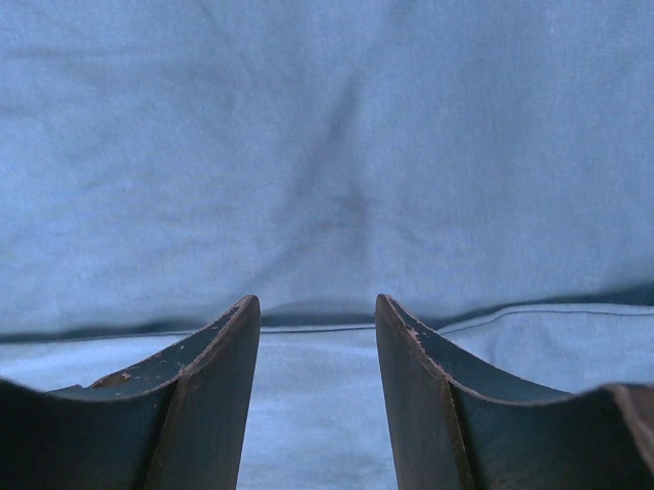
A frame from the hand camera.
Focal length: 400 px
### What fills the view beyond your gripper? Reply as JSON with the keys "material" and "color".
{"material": "fabric", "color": "blue"}

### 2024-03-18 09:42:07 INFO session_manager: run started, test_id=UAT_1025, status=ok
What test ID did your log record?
UAT_1025

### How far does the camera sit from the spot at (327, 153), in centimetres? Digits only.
18.9

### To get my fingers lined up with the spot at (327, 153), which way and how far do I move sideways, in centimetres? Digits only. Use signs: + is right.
+0.4

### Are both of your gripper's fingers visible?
Yes, both fingers are visible at the bottom of the view.

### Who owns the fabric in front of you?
I can't tell who owns it from a photo.

